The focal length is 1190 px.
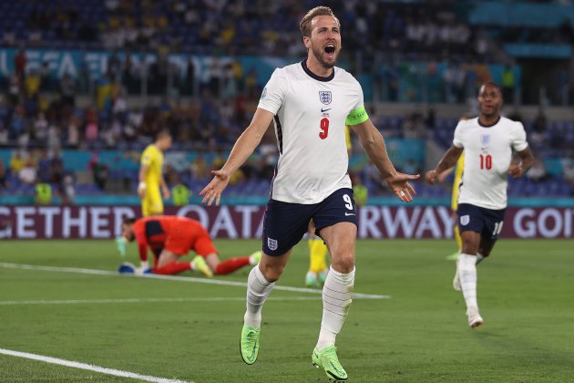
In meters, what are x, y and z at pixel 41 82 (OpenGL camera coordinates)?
(-7.30, 3.24, -35.53)

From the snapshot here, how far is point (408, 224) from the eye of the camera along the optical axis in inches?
1286

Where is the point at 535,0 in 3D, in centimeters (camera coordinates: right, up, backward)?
(1027, 789, -4941)

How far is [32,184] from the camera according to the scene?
31.5 meters

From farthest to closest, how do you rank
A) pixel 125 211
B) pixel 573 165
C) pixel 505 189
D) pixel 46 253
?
pixel 573 165
pixel 125 211
pixel 46 253
pixel 505 189

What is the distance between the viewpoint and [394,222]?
3266 centimetres

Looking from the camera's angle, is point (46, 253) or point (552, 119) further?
point (552, 119)

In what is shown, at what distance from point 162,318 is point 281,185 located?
4134mm

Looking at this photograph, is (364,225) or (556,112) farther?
(556,112)

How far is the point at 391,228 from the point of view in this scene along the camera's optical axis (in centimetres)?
3266

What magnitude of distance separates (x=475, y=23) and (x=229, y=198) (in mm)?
18244

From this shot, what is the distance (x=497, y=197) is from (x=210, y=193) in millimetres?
5588

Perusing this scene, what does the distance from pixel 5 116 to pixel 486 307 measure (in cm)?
2241

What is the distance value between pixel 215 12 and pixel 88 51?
5917mm

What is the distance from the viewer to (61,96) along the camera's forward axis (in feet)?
115

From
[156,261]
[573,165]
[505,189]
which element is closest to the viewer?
[505,189]

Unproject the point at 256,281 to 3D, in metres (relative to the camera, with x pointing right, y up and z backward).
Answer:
(-0.23, -0.67, -8.89)

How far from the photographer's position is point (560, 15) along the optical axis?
163 feet

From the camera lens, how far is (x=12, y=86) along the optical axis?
113ft

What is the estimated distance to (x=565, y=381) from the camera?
319 inches

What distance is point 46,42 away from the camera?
120 ft

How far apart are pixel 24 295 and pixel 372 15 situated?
1227 inches

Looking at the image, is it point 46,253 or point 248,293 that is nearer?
point 248,293
